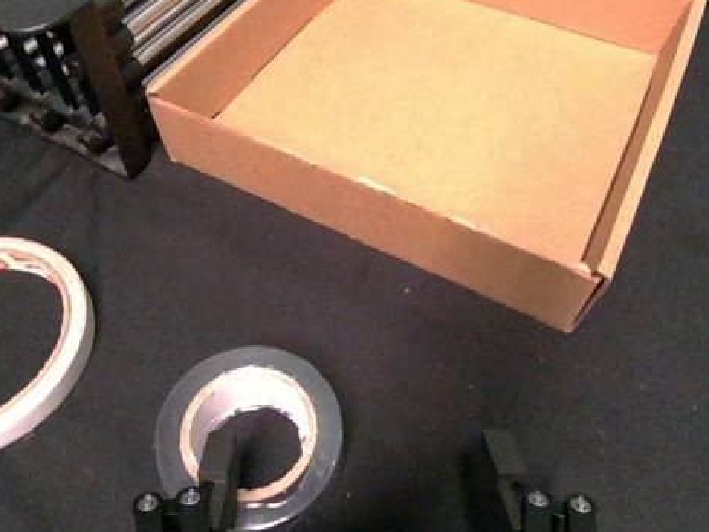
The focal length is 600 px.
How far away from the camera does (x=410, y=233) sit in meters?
0.24

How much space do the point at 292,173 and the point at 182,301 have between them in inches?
2.72

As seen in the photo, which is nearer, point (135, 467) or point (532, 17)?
point (135, 467)

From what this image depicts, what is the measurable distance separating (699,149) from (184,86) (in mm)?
249

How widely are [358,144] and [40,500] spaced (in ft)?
0.66

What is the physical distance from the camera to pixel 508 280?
231 millimetres

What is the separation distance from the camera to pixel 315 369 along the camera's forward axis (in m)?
0.22

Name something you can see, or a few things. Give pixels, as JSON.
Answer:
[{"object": "silver tape", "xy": [246, 424]}, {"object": "brown box", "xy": [641, 113]}]

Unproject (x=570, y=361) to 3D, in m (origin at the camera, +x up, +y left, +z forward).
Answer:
(-0.036, -0.082, 0.230)

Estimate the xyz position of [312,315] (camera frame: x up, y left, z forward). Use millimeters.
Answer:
(-20, 17, 241)

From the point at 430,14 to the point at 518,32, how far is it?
5.3cm

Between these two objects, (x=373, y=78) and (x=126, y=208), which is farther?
(x=373, y=78)

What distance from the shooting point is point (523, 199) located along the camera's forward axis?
27.6 cm

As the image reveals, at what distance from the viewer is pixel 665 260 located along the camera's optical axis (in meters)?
0.26

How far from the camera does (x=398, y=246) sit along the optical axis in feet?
0.82

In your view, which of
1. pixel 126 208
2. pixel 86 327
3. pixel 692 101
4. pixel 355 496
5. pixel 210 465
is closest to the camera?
pixel 210 465

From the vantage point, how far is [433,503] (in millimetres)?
199

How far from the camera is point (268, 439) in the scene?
0.21 meters
